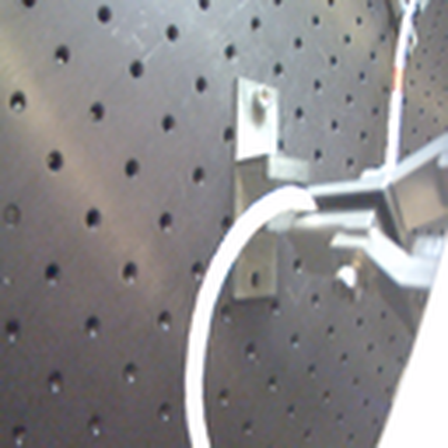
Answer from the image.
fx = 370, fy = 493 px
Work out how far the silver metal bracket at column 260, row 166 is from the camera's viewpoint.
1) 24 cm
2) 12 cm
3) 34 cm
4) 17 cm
4
